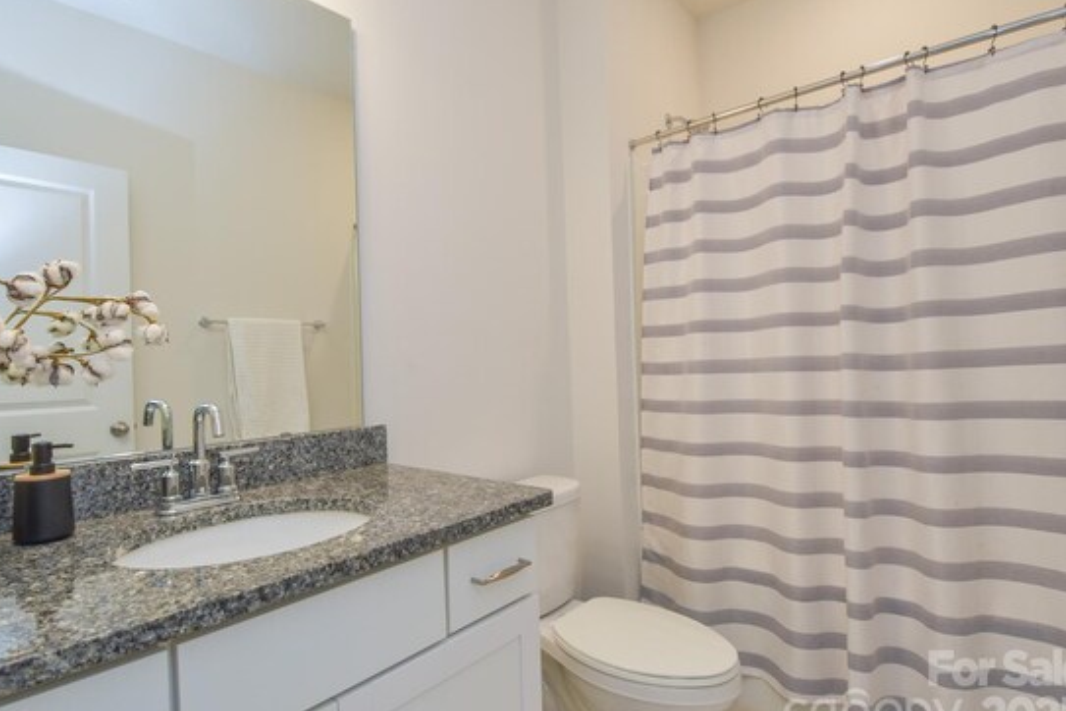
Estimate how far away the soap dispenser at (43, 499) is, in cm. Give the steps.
Edge pixels: (43, 439), (43, 544)
Physical size ≈ 15.7 cm
Size in the image = 544 − 439 = 105 px
Focal length ≈ 570 px
Distance = focal length × physical size ÷ size in the image = 570 × 15.7 ÷ 105 = 85.2 cm
